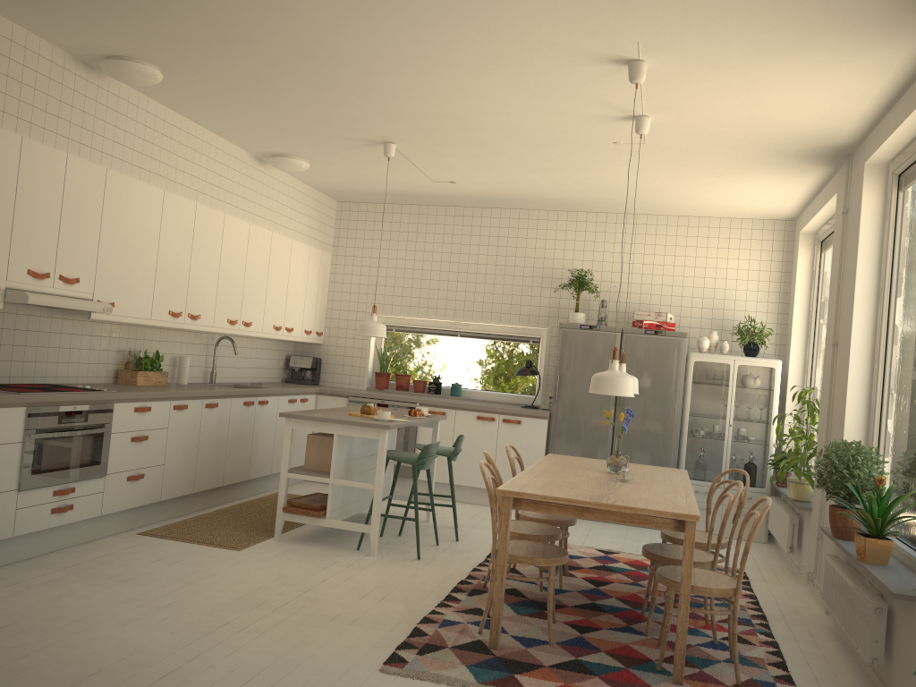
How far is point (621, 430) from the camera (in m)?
4.52
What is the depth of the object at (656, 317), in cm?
732.7
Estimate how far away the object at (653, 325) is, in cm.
732.1
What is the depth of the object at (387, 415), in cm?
572.9
